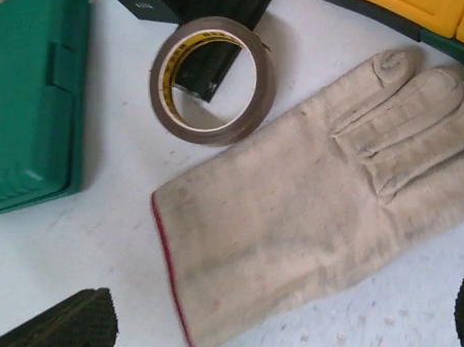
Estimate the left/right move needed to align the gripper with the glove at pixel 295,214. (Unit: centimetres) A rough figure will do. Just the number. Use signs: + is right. +1
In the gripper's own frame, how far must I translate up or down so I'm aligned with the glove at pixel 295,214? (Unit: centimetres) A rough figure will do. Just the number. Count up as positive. -7
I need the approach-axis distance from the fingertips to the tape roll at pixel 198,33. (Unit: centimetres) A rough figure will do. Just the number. 25
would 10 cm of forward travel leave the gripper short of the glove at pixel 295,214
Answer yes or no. yes
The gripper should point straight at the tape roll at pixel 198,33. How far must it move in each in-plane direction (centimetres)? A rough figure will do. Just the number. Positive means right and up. (-6, +2)
